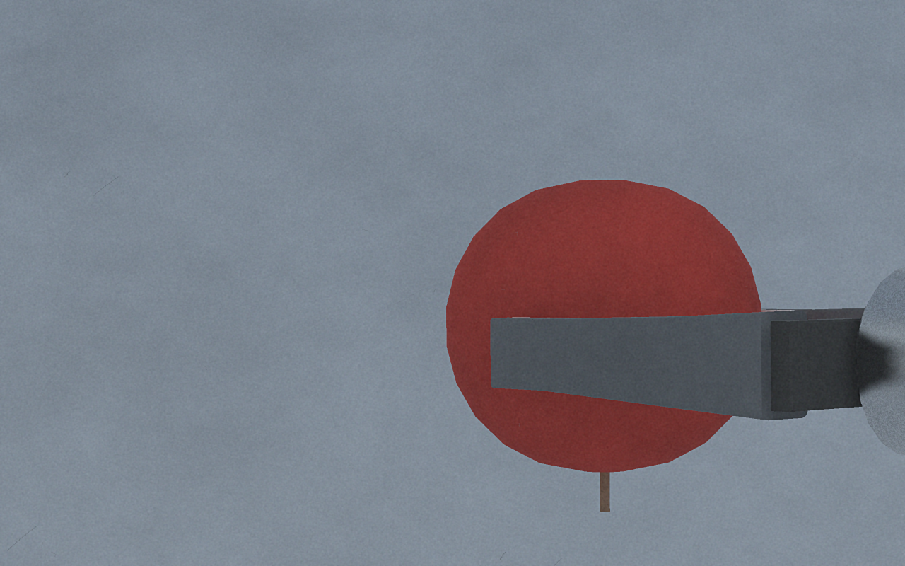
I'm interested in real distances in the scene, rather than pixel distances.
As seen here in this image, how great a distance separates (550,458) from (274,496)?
323mm

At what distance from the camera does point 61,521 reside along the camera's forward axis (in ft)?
3.350

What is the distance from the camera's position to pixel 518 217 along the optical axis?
0.718 m

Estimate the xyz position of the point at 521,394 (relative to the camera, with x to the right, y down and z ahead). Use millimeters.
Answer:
(16, 27, 707)

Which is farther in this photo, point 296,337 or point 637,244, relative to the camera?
point 296,337

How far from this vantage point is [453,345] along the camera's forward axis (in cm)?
72.5

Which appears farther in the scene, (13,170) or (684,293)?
(13,170)

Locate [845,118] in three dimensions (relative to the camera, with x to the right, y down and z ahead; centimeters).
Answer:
(15.7, -6.6, 117.9)

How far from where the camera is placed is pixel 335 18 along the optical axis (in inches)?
48.10

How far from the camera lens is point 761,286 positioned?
3.637 ft

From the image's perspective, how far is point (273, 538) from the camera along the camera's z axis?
3.335 ft

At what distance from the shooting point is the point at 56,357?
1079 mm

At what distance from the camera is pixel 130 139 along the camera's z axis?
1.166 m

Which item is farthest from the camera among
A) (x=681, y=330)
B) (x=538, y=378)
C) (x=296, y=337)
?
(x=296, y=337)

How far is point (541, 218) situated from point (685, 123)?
47.2 centimetres

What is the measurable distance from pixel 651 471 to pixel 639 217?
34.3 centimetres

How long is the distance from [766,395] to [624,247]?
99 millimetres

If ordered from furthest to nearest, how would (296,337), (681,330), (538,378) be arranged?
(296,337), (538,378), (681,330)

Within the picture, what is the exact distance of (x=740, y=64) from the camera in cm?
120.3

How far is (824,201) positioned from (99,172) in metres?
0.282

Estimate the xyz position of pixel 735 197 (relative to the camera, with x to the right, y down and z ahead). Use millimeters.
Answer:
(110, -33, 1145)

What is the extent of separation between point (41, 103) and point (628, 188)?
50.8 centimetres
